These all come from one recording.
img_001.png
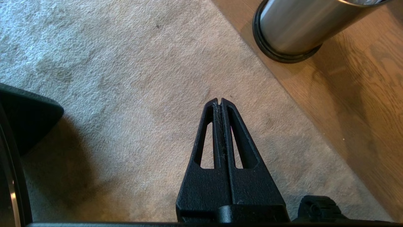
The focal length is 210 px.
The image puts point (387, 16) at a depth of 66.0 cm.
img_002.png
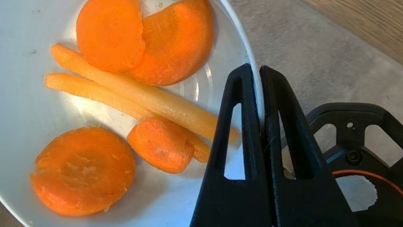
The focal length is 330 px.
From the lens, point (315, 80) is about 74.0 cm away.
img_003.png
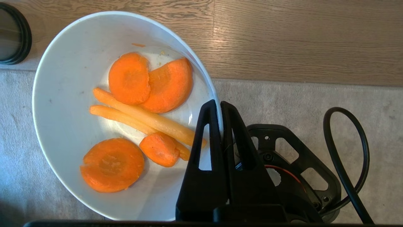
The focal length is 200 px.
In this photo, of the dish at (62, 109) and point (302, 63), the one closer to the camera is the dish at (62, 109).
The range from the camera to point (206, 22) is 71.9 cm.
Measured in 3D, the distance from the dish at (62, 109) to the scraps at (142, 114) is 5.3 cm.
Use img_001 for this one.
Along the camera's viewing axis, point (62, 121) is 63.9 cm out.
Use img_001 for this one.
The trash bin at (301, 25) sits 46.7 cm from the camera.
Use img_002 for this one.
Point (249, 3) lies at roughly 71.8 cm from the camera.
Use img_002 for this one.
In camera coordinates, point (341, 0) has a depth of 68.6 cm.
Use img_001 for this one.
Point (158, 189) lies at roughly 63.7 cm from the camera.
